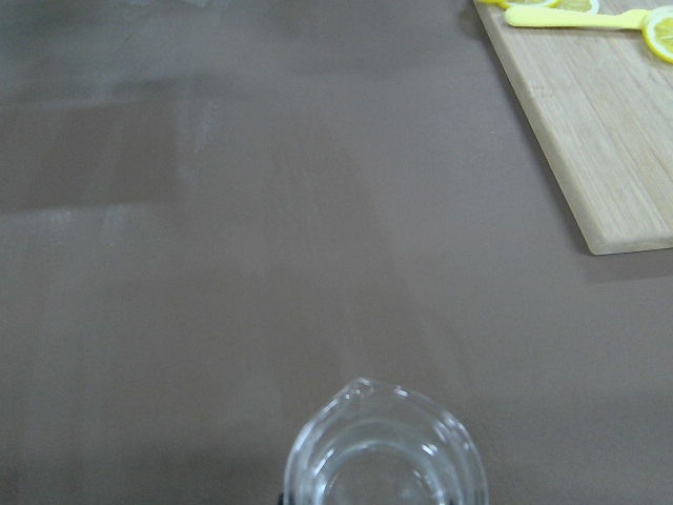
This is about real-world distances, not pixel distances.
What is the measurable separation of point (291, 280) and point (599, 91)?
0.28m

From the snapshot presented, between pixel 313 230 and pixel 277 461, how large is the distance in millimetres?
148

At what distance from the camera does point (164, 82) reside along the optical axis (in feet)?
1.43

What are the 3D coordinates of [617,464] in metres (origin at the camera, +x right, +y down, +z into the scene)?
(0.138, 0.105, 0.239)

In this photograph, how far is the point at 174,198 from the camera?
0.35m

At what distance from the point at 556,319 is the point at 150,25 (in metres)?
0.47

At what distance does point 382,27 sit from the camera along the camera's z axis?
1.547 feet

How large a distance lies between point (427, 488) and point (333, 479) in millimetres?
39

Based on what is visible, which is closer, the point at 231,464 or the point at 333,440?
the point at 333,440

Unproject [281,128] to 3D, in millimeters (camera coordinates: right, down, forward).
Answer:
(-46, -99, 394)

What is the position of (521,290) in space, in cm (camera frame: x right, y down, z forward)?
(11.2, 2.4, 29.7)

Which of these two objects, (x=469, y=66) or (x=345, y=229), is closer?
(x=345, y=229)

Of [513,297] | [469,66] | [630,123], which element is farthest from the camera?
[469,66]

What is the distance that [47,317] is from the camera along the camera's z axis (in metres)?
0.30

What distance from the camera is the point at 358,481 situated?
175mm

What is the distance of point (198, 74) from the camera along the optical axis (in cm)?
44.2

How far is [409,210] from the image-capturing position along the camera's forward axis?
1.108 feet

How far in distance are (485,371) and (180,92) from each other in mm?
341

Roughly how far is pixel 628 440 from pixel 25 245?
387 millimetres

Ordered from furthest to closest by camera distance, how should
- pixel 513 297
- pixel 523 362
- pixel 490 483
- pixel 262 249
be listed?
1. pixel 262 249
2. pixel 513 297
3. pixel 523 362
4. pixel 490 483

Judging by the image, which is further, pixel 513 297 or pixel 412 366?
pixel 513 297

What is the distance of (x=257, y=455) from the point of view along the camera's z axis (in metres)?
0.25

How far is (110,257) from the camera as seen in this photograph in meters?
0.33
